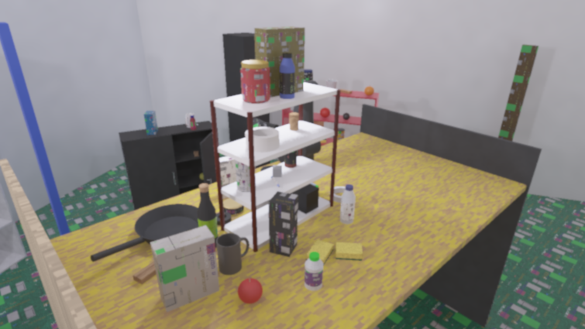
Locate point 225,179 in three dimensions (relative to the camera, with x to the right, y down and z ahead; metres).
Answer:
(-0.282, 0.062, 1.541)

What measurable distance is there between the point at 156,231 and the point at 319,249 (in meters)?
0.60

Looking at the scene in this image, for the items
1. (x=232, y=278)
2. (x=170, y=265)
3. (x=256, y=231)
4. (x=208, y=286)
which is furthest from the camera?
(x=256, y=231)

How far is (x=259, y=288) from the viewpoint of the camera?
101.6 cm

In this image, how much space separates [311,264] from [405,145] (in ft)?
4.32

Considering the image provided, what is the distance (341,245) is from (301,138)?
39.8cm

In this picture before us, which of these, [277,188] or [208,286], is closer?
[208,286]

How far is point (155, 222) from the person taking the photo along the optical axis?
1.39 metres

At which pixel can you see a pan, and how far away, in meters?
(157,226), 1.370 meters

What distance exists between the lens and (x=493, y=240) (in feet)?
6.24

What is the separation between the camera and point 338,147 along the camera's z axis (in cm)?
212.3

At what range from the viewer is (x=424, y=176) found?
5.862ft

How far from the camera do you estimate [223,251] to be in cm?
110.0

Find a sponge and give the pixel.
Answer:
(322, 249)

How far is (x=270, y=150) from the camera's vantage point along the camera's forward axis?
1191 millimetres

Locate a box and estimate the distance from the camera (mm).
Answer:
[283,223], 1170 mm

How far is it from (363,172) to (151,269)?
108.5cm

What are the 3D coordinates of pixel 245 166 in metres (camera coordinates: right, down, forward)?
(-0.157, 0.005, 1.221)

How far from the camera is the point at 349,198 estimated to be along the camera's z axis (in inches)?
53.39

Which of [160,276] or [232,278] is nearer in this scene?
[160,276]
